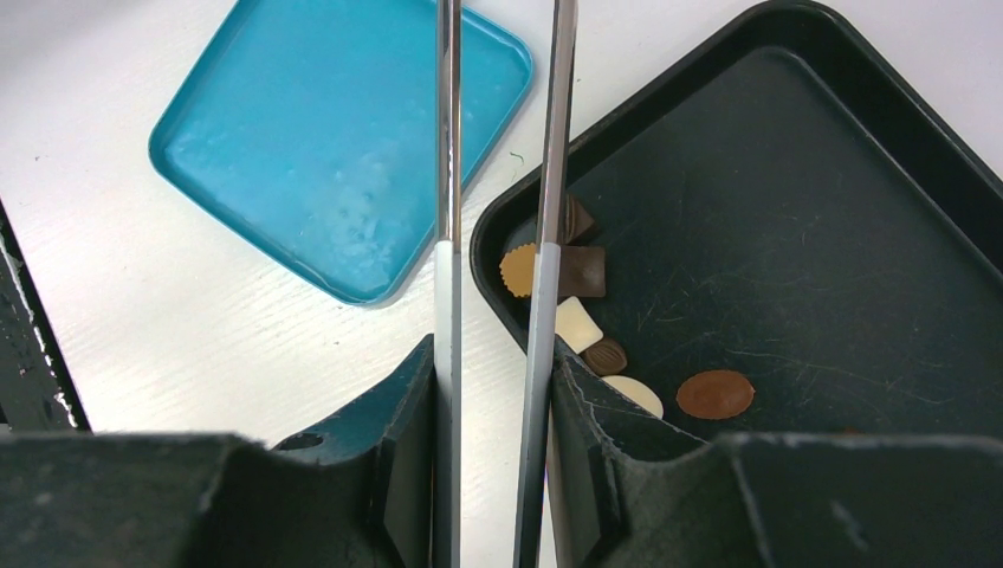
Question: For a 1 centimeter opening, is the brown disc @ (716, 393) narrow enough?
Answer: no

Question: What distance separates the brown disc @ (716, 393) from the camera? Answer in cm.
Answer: 26.0 centimeters

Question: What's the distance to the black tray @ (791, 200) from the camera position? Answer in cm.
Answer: 28.2 centimeters

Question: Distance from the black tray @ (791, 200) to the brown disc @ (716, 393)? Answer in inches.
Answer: 4.6 inches

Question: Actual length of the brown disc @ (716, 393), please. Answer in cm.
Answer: 3.7 centimeters

